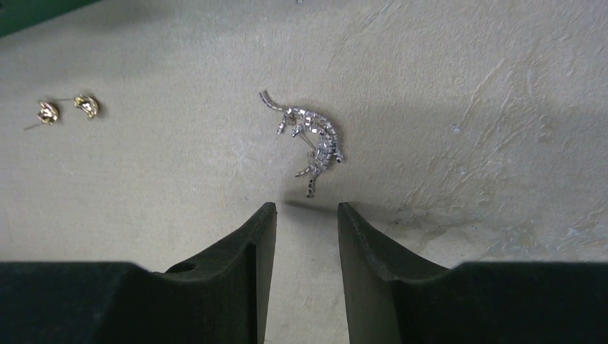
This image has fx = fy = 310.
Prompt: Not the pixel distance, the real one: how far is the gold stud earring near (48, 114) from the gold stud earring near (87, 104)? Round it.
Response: 3cm

